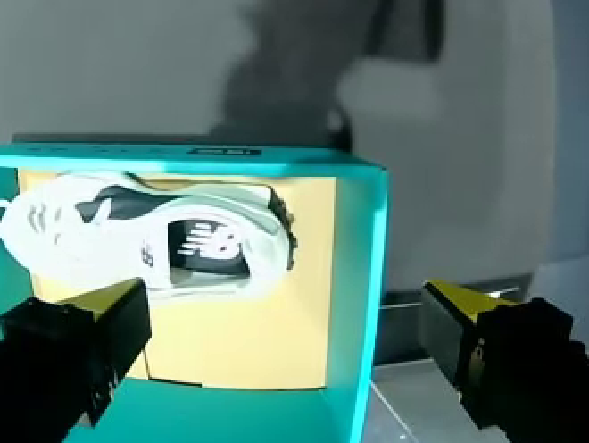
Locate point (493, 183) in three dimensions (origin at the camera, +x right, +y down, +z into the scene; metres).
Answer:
(0.229, -0.036, 0.392)

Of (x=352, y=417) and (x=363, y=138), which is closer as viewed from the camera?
(x=352, y=417)

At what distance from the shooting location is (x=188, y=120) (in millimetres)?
349

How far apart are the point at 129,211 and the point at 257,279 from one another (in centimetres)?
11.4

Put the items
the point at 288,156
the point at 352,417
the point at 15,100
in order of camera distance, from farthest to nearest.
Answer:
1. the point at 15,100
2. the point at 352,417
3. the point at 288,156

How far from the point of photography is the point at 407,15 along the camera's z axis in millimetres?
335

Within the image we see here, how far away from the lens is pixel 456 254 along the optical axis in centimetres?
41.0

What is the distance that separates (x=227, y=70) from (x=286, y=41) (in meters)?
0.064

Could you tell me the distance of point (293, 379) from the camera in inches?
16.80

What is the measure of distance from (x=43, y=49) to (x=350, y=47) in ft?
1.102

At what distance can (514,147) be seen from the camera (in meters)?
0.383

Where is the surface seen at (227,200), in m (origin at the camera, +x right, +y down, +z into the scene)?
(-0.054, -0.016, 0.301)

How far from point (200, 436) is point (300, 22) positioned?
438 mm

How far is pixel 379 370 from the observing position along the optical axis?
433mm

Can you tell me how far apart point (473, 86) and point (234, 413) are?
448 mm

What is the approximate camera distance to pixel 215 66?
0.337m

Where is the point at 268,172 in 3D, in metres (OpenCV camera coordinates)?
(-0.016, -0.030, 0.229)

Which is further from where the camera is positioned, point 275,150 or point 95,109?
point 95,109

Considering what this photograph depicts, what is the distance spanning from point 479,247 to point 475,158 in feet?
0.352

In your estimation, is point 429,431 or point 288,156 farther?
point 429,431

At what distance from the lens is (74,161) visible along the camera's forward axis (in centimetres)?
21.9

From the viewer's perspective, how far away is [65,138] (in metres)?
0.344

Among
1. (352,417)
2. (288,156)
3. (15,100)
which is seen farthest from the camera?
(15,100)
